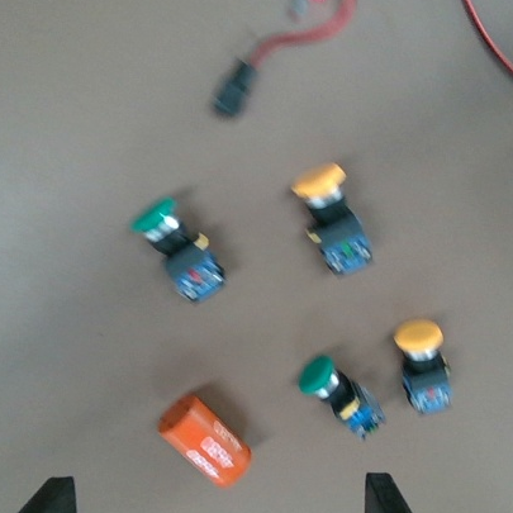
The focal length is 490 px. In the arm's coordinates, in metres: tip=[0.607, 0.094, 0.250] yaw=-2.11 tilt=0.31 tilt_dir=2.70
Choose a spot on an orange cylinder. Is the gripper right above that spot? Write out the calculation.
Orange cylinder: at (190, 427)
Going straight down, the gripper lands at: (230, 255)
Error right in the picture ≈ -0.040 m
Error up in the picture ≈ -0.138 m
Picture right, in the arm's axes = (cos(yaw), sin(yaw)) = (cos(-2.11), sin(-2.11)) = (-0.513, -0.858)
Picture up, in the arm's axes = (-sin(yaw), cos(yaw)) = (0.858, -0.513)
Move = error right × picture right + error up × picture up = -0.040 × (-0.513, -0.858) + (-0.138) × (0.858, -0.513) = (-0.098, 0.105) m
Goal = tip + move = (0.607, 0.094) + (-0.098, 0.105) = (0.509, 0.199) m
Length of the move = √((-0.098)² + 0.105²) = 0.144 m
Lined up (within 0.02 m)? 0.144 ≥ 0.02, so no
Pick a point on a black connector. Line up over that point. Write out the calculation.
Black connector: at (229, 99)
Going straight down, the gripper lands at: (230, 255)
Error right in the picture ≈ 0.004 m
Error up in the picture ≈ 0.119 m
Picture right, in the arm's axes = (cos(yaw), sin(yaw)) = (cos(-2.11), sin(-2.11)) = (-0.513, -0.858)
Picture up, in the arm's axes = (-sin(yaw), cos(yaw)) = (0.858, -0.513)
Move = error right × picture right + error up × picture up = 0.004 × (-0.513, -0.858) + 0.119 × (0.858, -0.513) = (0.100, -0.064) m
Goal = tip + move = (0.607, 0.094) + (0.100, -0.064) = (0.707, 0.030) m
Length of the move = √(0.100² + (-0.064)²) = 0.119 m
Lined up to begin with (within 0.02 m)? 0.119 ≥ 0.02, so no
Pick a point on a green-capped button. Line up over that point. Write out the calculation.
Green-capped button: at (317, 374)
Going straight down, the gripper lands at: (230, 255)
Error right in the picture ≈ 0.071 m
Error up in the picture ≈ -0.105 m
Picture right, in the arm's axes = (cos(yaw), sin(yaw)) = (cos(-2.11), sin(-2.11)) = (-0.513, -0.858)
Picture up, in the arm's axes = (-sin(yaw), cos(yaw)) = (0.858, -0.513)
Move = error right × picture right + error up × picture up = 0.071 × (-0.513, -0.858) + (-0.105) × (0.858, -0.513) = (-0.127, -0.007) m
Goal = tip + move = (0.607, 0.094) + (-0.127, -0.007) = (0.480, 0.087) m
Length of the move = √((-0.127)² + (-0.007)²) = 0.127 m
Lined up to begin with (within 0.02 m)? 0.127 ≥ 0.02, so no
